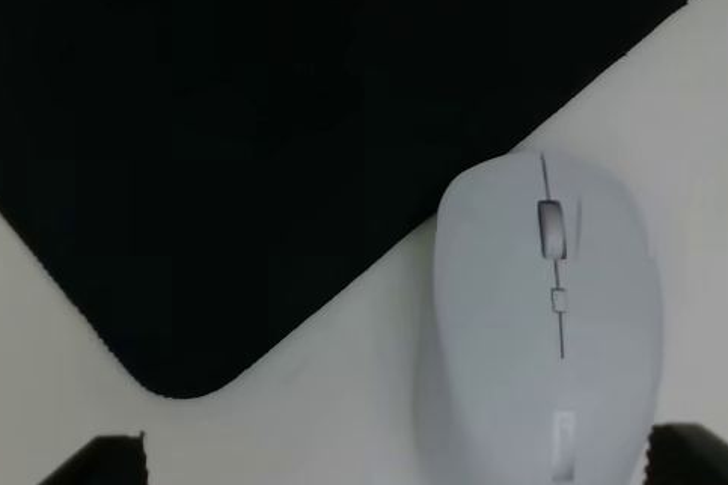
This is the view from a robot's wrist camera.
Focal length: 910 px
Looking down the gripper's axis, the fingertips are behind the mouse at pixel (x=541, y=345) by 4 inches.
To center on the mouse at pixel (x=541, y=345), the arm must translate right.
